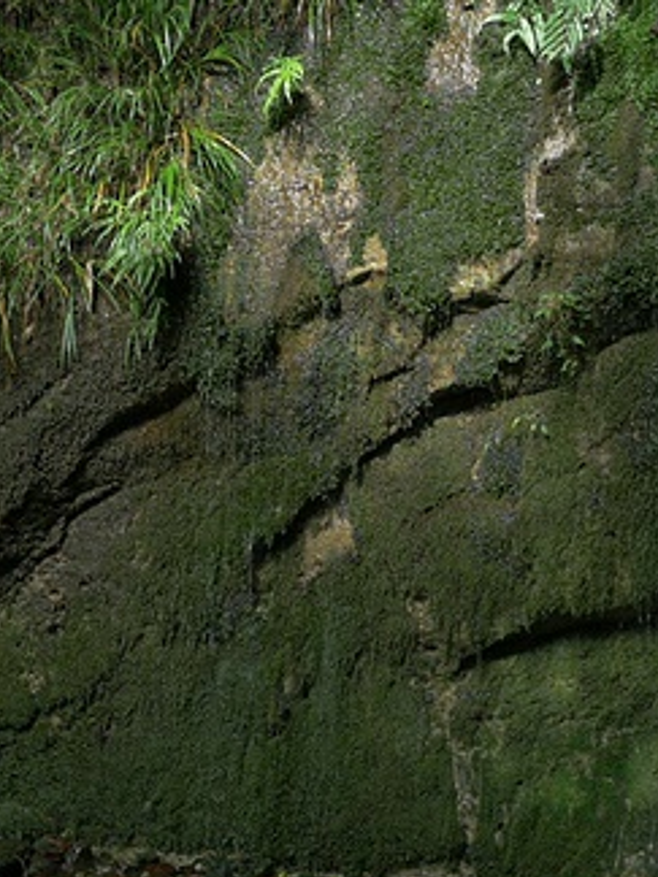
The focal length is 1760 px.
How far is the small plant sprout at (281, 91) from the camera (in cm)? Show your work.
Opposite edges: (281, 56), (281, 125)
True size: about 24.7 cm
Size in pixels = 125 - 56 = 69 px
Distance = focal length * true size / size in pixels = 1760 * 24.7 / 69 = 630.0 cm
